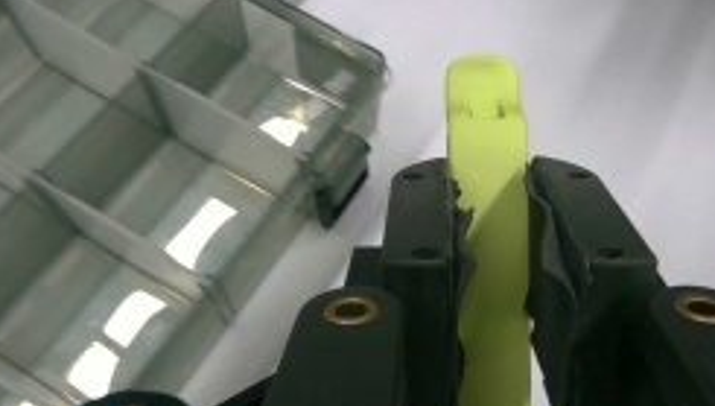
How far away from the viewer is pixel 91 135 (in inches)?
8.62

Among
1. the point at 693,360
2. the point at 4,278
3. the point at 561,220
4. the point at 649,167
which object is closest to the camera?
the point at 693,360

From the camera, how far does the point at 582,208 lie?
0.292 ft

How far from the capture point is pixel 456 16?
287 millimetres

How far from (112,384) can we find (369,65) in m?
0.14

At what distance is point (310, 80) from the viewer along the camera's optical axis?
0.26 metres

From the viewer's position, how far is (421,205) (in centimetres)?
9.2

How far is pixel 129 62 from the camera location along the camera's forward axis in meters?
0.22

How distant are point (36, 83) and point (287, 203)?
12.5cm

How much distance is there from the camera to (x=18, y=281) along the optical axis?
0.22 m

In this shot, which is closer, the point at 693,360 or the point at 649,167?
the point at 693,360

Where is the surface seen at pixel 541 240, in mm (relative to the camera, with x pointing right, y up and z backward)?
(27, -6, -91)

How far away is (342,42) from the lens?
22.9 cm

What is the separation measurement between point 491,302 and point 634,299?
25 mm

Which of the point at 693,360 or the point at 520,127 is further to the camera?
the point at 520,127

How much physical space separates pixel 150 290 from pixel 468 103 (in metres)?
0.16

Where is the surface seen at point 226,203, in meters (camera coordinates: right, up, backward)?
(-0.047, 0.000, -0.243)

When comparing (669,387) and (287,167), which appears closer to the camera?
(669,387)

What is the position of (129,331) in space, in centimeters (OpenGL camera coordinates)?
(-7.4, -4.3, -22.0)

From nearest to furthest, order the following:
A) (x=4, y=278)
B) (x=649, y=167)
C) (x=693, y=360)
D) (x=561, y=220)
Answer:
(x=693, y=360) → (x=561, y=220) → (x=4, y=278) → (x=649, y=167)

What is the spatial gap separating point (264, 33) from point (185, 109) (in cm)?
4.7

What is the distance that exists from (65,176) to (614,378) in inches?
7.45

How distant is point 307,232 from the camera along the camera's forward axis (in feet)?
0.78
